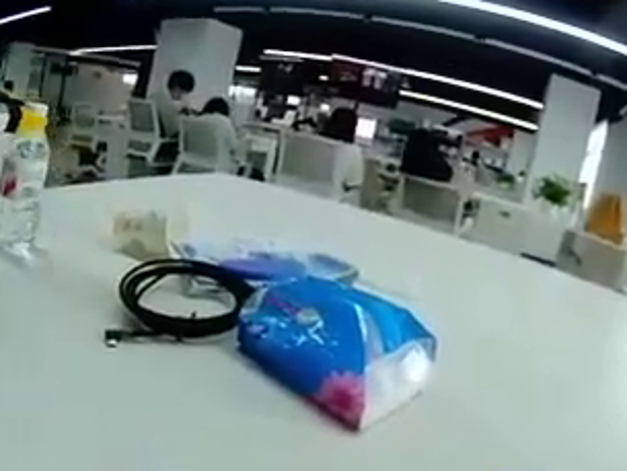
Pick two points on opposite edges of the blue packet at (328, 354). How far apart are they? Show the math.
True span ≈ 9.2 cm
Edge pixels: (302, 394), (368, 295)
Apparent span = √((368 − 302)² + (394 − 295)²) = 119 px
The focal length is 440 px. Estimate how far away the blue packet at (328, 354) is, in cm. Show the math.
Depth = focal length × true span / apparent span = 440 × 9.2 / 119 = 34.0 cm
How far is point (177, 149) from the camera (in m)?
3.639
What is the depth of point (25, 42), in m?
4.215
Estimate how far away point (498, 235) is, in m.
3.435
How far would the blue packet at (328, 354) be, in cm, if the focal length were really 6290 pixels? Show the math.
Depth = focal length × true span / apparent span = 6290 × 9.2 / 119 = 486.3 cm
